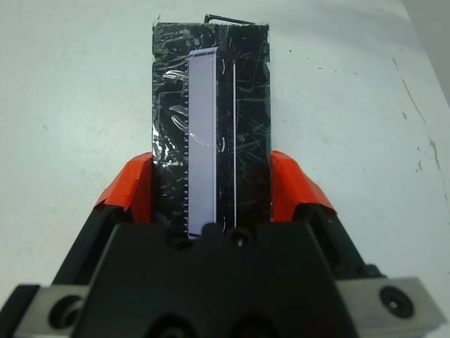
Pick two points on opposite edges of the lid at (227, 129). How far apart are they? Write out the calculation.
Physical size ≈ 6.2 cm
Opposite edges: (152, 130), (269, 129)
Apparent size = √((269 − 152)² + (130 − 129)²) = 117 px
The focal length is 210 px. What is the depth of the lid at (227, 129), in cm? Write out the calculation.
Distance = focal length × physical size / apparent size = 210 × 6.2 / 117 = 11.1 cm
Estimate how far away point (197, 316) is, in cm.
4.1
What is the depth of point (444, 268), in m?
0.139
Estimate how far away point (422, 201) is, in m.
0.156
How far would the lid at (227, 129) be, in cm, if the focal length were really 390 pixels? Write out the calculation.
Distance = focal length × physical size / apparent size = 390 × 6.2 / 117 = 20.7 cm
